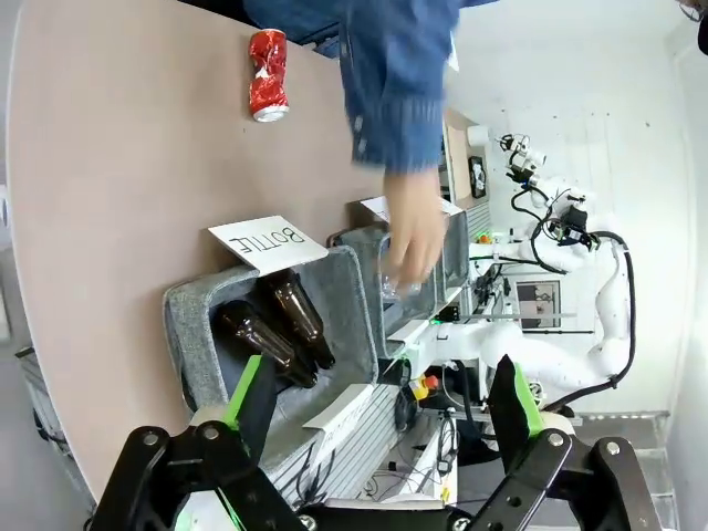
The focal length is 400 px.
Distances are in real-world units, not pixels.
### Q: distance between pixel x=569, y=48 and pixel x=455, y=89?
The distance is about 46.8in.

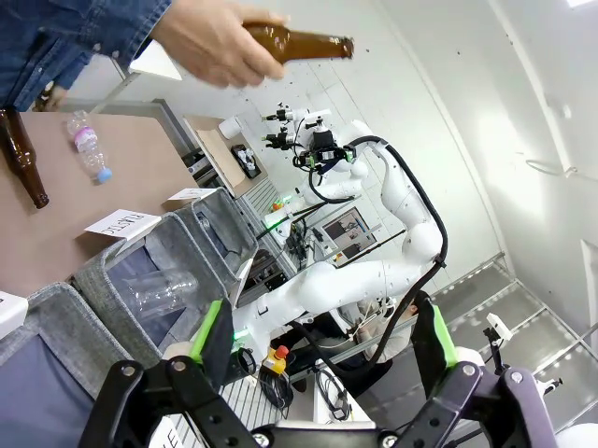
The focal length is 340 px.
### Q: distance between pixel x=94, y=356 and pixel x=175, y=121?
The distance is about 139.0in.

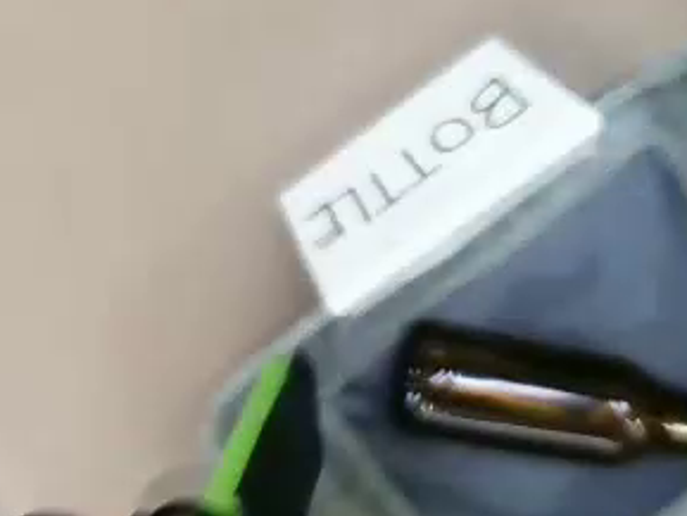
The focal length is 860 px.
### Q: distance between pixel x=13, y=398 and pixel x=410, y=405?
The distance is about 8.3in.

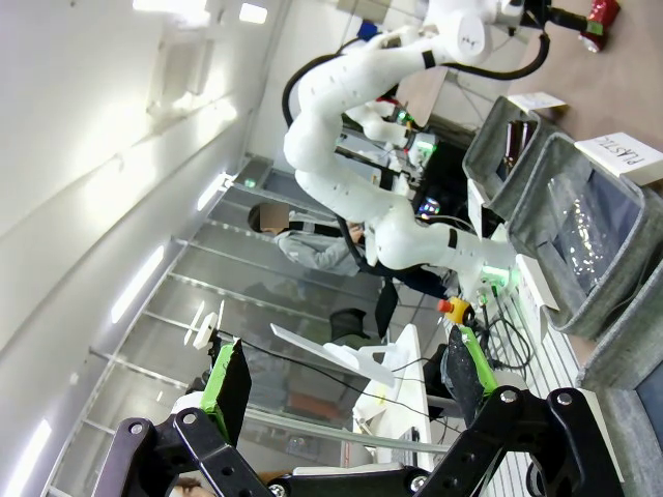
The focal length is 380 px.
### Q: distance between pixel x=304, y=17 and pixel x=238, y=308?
The distance is about 171.4in.

